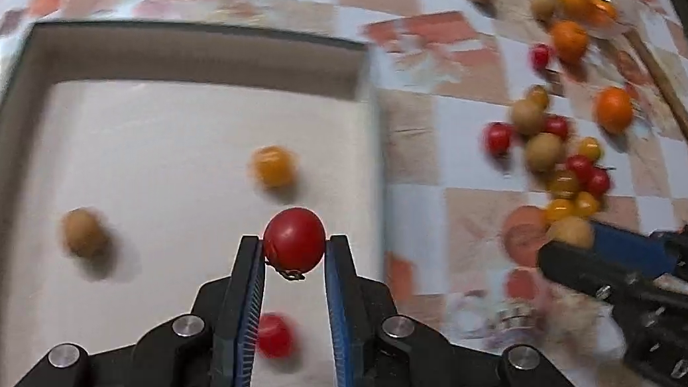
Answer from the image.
Operator: Suppose someone rolled the red cherry tomato near (295, 239) directly at the brown longan. Would it head toward the left or right of the photo?
Options: left | right
Robot: left
Operator: Right or left: which direction should I push the brown longan to widen its gap from the photo's centre line?
Options: left | right
Robot: left
